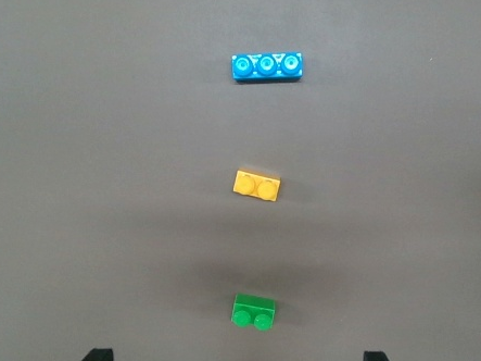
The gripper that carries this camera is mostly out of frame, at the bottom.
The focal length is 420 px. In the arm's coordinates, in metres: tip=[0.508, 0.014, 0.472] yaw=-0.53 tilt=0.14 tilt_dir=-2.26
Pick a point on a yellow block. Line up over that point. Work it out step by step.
Yellow block: at (250, 184)
Going straight down, the gripper lands at: (267, 169)
Offset right in the image ≈ -0.024 m
Offset up in the image ≈ -0.015 m
Image right, in the arm's axes = (cos(yaw), sin(yaw)) = (cos(-0.53), sin(-0.53)) = (0.863, -0.506)
Image up, in the arm's axes = (-sin(yaw), cos(yaw)) = (0.506, 0.863)
Move = offset right * image right + offset up * image up = -0.024 * (0.863, -0.506) + (-0.015) * (0.506, 0.863) = (-0.028, -0.001) m
Goal = tip + move = (0.508, 0.014) + (-0.028, -0.001) = (0.480, 0.013) m
Distance to move = sqrt((-0.028)^2 + (-0.001)^2) = 0.028 m
Lined up to begin with (within 0.02 m)? 0.028 >= 0.02, so no
